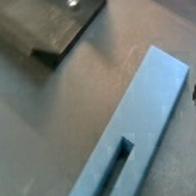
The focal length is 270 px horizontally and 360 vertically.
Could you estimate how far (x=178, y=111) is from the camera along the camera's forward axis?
22.8 centimetres

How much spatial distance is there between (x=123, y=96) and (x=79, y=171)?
64 millimetres

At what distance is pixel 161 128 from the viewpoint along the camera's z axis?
0.21 m

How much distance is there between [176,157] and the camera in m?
0.21

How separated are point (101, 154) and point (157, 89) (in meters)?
0.06

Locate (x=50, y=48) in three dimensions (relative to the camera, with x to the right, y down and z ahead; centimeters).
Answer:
(-4.4, -3.5, 25.4)

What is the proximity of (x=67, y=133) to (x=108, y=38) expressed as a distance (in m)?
0.09

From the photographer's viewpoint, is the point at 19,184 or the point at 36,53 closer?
the point at 19,184

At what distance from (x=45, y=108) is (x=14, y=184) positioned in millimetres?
54

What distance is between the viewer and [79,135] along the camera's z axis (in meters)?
0.23

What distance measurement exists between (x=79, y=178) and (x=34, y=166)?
0.144 ft

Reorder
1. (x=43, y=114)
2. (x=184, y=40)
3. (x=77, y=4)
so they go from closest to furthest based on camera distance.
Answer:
(x=43, y=114), (x=184, y=40), (x=77, y=4)

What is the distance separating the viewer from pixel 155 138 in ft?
0.67

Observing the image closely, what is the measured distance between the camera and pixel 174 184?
0.20 m

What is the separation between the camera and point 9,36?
23.5cm

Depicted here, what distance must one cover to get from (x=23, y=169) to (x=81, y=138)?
0.05 metres

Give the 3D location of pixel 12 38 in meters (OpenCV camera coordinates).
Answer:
(-0.072, -0.038, 0.233)

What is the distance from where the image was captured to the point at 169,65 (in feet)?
0.76

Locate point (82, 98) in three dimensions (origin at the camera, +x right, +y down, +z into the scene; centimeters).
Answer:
(-1.3, 0.0, 24.4)

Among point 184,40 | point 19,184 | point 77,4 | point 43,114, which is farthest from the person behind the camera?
point 77,4

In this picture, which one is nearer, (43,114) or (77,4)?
(43,114)

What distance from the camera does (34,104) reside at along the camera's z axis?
0.808 feet

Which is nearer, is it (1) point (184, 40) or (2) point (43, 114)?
(2) point (43, 114)
